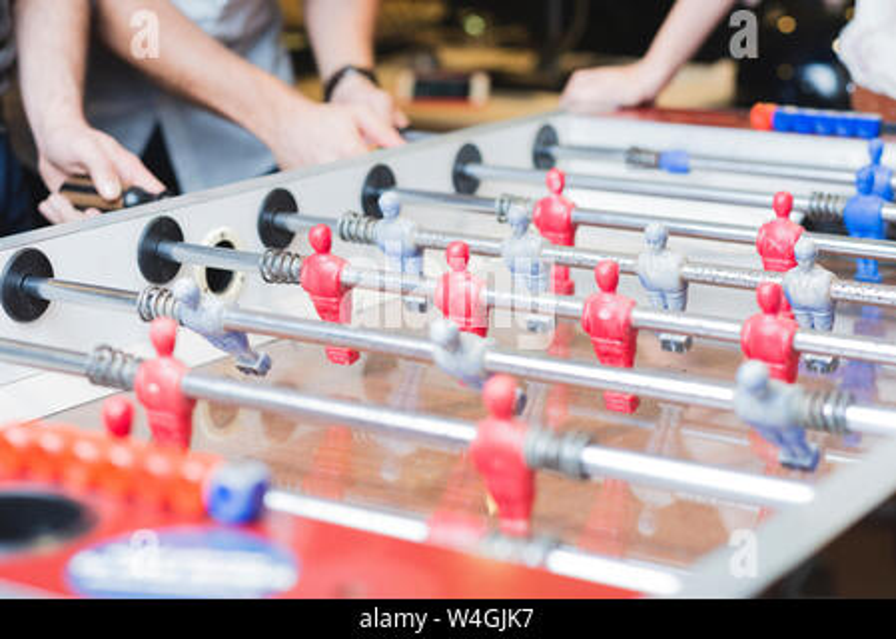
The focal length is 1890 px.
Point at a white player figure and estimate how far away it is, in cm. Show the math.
Pixel: (525, 260)
Edges: (513, 202), (541, 330)
Span in pixels = sqrt((541 - 513)^2 + (330 - 202)^2) = 131 px
Actual span: about 11.1 cm
Depth = focal length * actual span / span in pixels = 1890 * 11.1 / 131 = 160.1 cm
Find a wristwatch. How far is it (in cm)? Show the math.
Pixel: (342, 76)
Edges: (324, 88), (372, 70)
Span in pixels = sqrt((372 - 324)^2 + (88 - 70)^2) = 51 px
Actual span: about 6.8 cm
Depth = focal length * actual span / span in pixels = 1890 * 6.8 / 51 = 252.0 cm
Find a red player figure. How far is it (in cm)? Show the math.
Pixel: (505, 458)
Edges: (493, 378), (517, 536)
Span in pixels = sqrt((517 - 493)^2 + (536 - 378)^2) = 160 px
Actual span: about 10.2 cm
Depth = focal length * actual span / span in pixels = 1890 * 10.2 / 160 = 120.5 cm
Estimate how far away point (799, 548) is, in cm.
109.6
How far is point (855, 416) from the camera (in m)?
1.247
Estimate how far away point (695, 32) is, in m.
2.369
